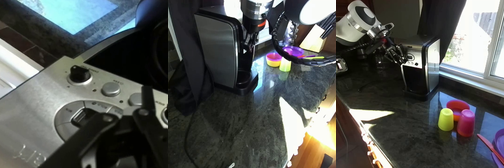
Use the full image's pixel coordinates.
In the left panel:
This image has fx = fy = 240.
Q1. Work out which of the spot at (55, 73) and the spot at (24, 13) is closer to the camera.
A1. spot at (55, 73)

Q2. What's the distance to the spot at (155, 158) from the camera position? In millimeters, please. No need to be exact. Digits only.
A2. 84

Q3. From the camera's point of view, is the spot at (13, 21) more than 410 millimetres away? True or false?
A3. true

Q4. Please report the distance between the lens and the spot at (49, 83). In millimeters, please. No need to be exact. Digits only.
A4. 201

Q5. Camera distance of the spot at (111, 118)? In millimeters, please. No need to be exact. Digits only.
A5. 120

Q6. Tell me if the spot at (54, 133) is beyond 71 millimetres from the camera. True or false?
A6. true

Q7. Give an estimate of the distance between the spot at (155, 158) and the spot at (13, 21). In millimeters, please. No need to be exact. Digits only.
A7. 653

